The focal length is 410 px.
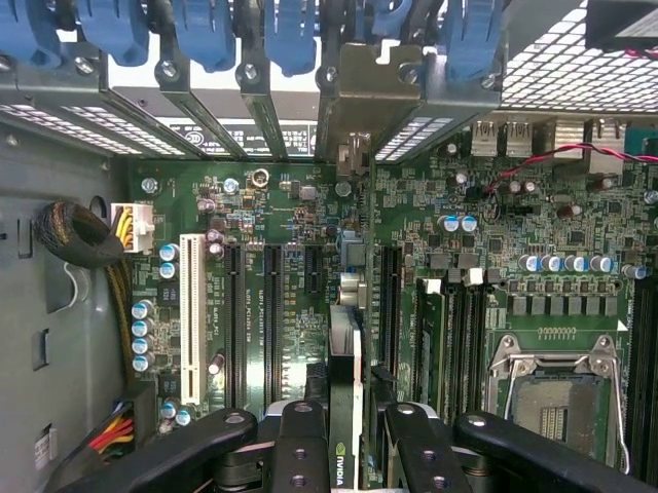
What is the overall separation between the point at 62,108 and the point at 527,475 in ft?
0.493

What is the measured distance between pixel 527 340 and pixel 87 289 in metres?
0.218

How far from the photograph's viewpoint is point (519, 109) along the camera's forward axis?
17.6 centimetres

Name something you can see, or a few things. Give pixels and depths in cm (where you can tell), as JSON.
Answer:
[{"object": "blue retention clips", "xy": [289, 35], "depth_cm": 8.8}, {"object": "green motherboard", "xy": [258, 196], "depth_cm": 20.7}, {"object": "gpu", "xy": [346, 381]}]

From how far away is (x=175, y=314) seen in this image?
0.207 meters

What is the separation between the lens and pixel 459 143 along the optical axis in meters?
0.204

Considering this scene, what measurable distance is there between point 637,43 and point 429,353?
0.163 meters

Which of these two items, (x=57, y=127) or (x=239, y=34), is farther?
(x=57, y=127)

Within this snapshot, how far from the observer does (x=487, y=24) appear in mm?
87

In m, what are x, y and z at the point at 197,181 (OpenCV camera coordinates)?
(-0.066, -0.036, 0.205)

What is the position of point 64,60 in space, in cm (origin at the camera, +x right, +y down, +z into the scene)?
(-6.3, -4.6, 9.6)

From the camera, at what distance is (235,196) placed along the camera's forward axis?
0.679 feet

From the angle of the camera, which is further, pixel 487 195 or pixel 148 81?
pixel 487 195

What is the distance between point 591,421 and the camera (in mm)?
222

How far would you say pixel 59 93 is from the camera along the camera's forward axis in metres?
0.101

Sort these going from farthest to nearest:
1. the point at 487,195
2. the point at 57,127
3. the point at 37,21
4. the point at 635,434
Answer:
1. the point at 635,434
2. the point at 487,195
3. the point at 57,127
4. the point at 37,21

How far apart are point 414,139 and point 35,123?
12.8cm

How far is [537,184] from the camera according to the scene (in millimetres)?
213
